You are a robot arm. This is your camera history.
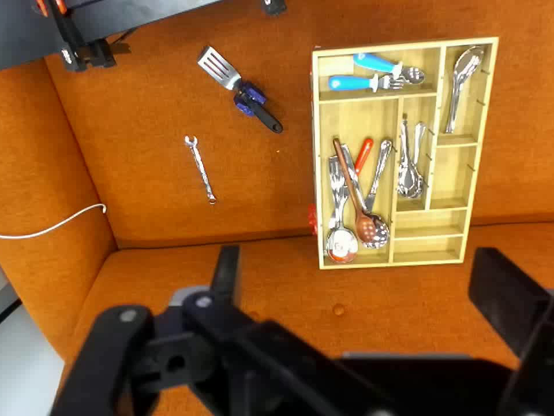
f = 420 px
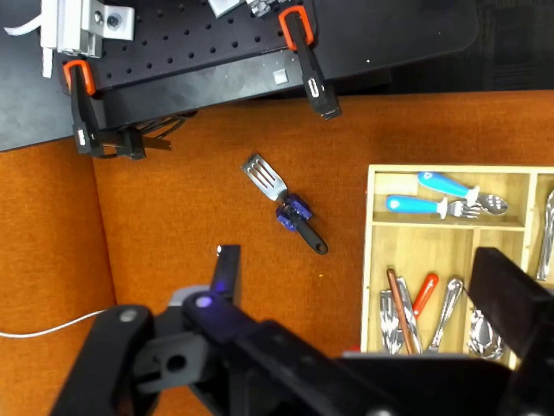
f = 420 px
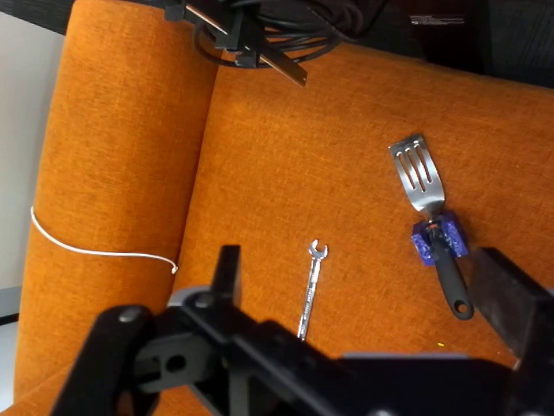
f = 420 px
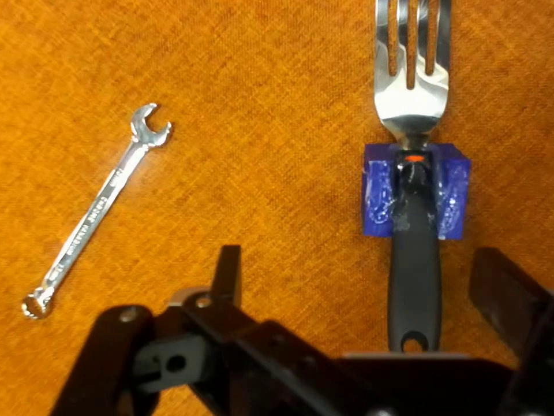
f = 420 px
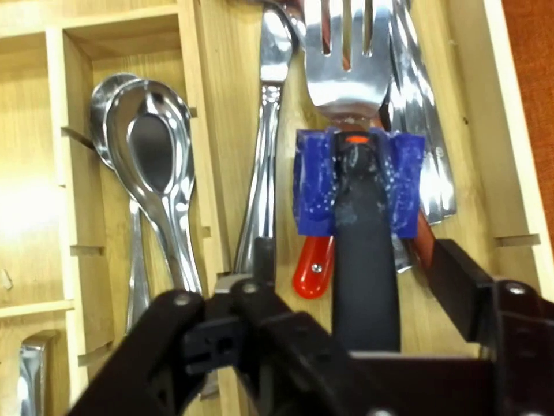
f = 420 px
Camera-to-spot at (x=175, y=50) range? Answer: I'd estimate 24.6 cm.
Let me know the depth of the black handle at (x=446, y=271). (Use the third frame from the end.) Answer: About 45.9 cm from the camera.
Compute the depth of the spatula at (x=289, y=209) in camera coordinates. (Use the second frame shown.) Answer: Depth: 74.2 cm.
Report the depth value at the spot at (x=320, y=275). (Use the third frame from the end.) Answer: About 59.1 cm.
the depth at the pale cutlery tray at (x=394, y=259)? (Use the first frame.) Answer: I'd say 91.7 cm.
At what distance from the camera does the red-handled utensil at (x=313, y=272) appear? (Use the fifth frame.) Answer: 21.6 cm, roughly.
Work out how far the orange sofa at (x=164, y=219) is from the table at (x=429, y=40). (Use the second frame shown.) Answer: Close to 60.4 cm.
